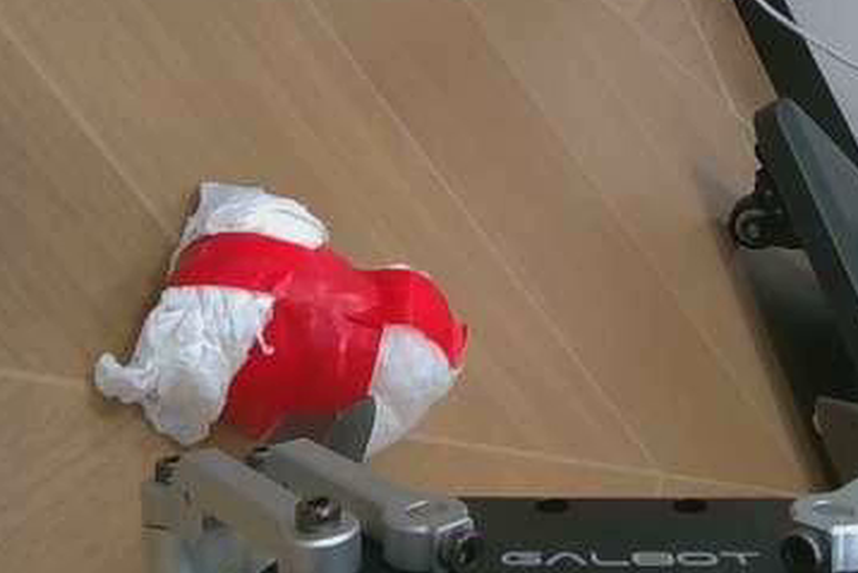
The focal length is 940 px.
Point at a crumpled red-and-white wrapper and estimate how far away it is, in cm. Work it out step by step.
Location: (286, 332)
Opposite edges: (162, 281), (416, 423)
Apparent span = sqrt((416 - 162)**2 + (423 - 281)**2) = 291 px
Actual span ~ 7.4 cm
Depth = focal length * actual span / apparent span = 940 * 7.4 / 291 = 23.9 cm
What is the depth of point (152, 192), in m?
0.273
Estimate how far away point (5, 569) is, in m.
0.192
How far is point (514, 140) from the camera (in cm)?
48.7
